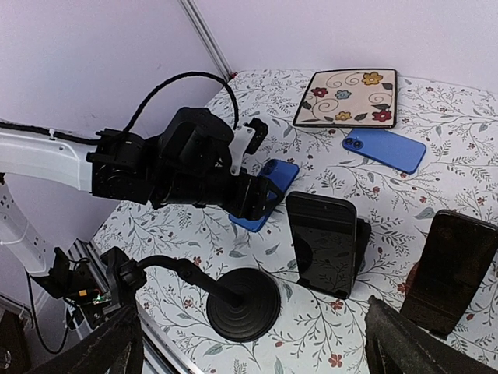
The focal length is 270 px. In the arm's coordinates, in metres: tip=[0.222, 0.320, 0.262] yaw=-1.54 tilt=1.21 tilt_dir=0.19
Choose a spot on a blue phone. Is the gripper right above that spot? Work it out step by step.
Blue phone: at (383, 146)
Spot straight below the gripper: (335, 355)
Error right in the picture ≈ 0.149 m
Error up in the picture ≈ 0.304 m
Picture right, in the arm's axes = (cos(yaw), sin(yaw)) = (cos(-1.54), sin(-1.54)) = (0.031, -1.000)
Picture up, in the arm's axes = (-sin(yaw), cos(yaw)) = (1.000, 0.031)
Move = error right × picture right + error up × picture up = 0.149 × (0.031, -1.000) + 0.304 × (1.000, 0.031) = (0.309, -0.140) m
Target = tip + move = (0.222, 0.320) + (0.309, -0.140) = (0.531, 0.180) m
Length of the move = √(0.309² + (-0.140)²) = 0.339 m
Lined up (within 0.02 m)? 0.339 ≥ 0.02, so no
